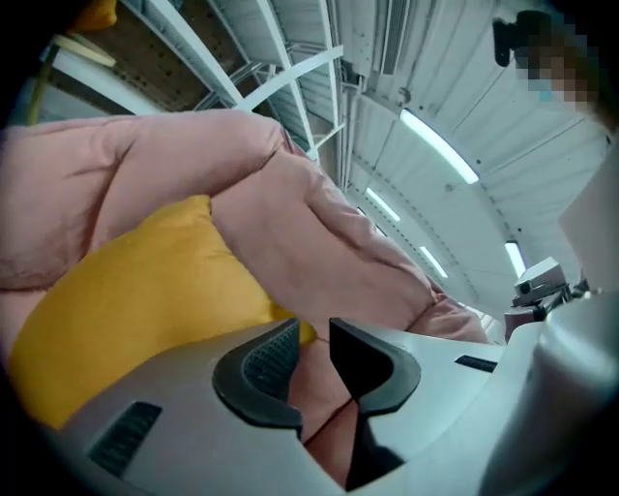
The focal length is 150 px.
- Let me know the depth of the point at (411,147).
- 1.974 m or so.
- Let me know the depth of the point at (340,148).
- 3.162 m or so.
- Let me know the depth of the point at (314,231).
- 0.194 m or so.
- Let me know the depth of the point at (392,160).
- 2.636 m or so.
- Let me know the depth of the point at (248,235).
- 0.191 m or so.
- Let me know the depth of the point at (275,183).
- 0.215 m or so.
